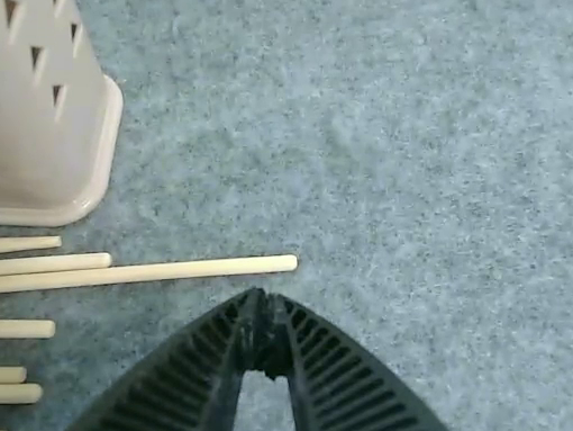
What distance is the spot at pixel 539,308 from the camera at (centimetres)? 17.9 centimetres.
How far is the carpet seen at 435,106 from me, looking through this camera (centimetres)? 22.0 centimetres.
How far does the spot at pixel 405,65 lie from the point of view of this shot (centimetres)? 23.0 centimetres.
